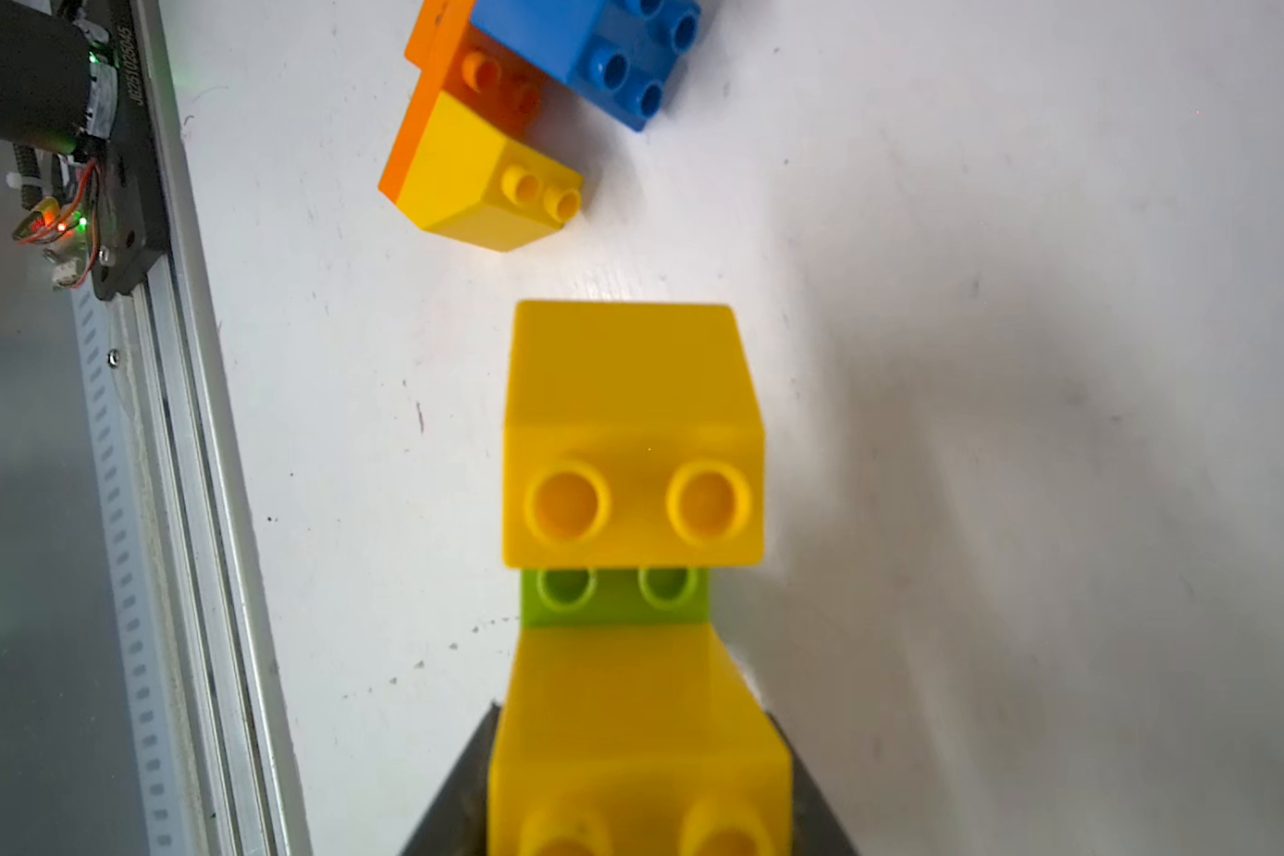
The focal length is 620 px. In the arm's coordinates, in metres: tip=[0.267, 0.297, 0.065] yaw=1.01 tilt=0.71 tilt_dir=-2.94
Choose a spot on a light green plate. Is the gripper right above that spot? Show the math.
Light green plate: pixel (615, 597)
Going straight down, the gripper lands at: (750, 630)
Error right in the picture ≈ 0.001 m
Error up in the picture ≈ 0.023 m
Picture right, in the arm's axes = (cos(yaw), sin(yaw)) = (cos(1.01), sin(1.01)) = (0.532, 0.847)
Picture up, in the arm's axes = (-sin(yaw), cos(yaw)) = (-0.847, 0.532)
Move = error right × picture right + error up × picture up = 0.001 × (0.532, 0.847) + 0.023 × (-0.847, 0.532) = (-0.019, 0.013) m
Goal = tip + move = (0.267, 0.297) + (-0.019, 0.013) = (0.248, 0.310) m
Distance to move = √((-0.019)² + 0.013²) = 0.023 m
Lined up (within 0.02 m)? 0.023 ≥ 0.02, so no
